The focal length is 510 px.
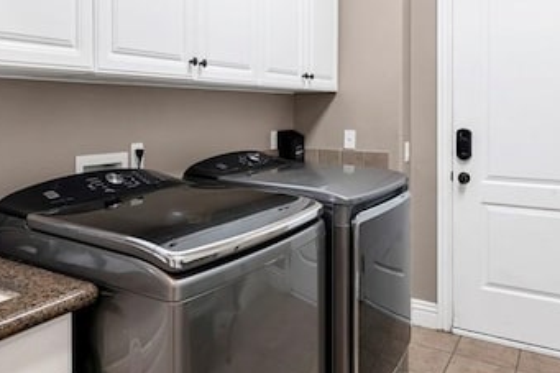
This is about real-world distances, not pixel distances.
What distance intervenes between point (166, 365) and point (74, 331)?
0.91 feet

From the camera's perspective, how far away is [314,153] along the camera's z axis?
310cm

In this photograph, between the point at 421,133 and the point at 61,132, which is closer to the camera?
the point at 61,132

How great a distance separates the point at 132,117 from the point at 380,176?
105cm

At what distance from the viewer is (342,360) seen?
1.74 metres

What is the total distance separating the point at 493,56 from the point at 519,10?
26 cm

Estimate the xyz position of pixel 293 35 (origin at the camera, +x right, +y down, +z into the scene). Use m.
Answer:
(0.06, -0.75, 2.47)

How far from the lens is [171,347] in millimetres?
1074

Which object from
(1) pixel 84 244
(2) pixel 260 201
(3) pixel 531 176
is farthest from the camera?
(3) pixel 531 176

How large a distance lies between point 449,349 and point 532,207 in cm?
88

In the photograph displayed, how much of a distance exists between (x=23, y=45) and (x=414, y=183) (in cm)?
234

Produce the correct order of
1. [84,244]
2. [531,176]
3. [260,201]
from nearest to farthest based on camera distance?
[84,244] → [260,201] → [531,176]

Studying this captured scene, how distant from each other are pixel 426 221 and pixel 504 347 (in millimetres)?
774

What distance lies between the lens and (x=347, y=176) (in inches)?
83.7

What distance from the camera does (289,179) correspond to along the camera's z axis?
6.64ft

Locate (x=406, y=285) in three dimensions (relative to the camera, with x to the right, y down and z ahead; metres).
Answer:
(0.52, 0.40, 2.19)

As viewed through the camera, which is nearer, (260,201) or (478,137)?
(260,201)

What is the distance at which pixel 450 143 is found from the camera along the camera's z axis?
2.94m

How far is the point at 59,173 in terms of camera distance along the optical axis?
1696 millimetres

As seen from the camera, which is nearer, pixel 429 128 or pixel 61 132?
pixel 61 132

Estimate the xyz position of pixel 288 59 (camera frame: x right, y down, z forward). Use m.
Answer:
(0.04, -0.62, 2.45)

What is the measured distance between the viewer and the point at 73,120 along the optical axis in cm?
174

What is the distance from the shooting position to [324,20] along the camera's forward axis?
108 inches
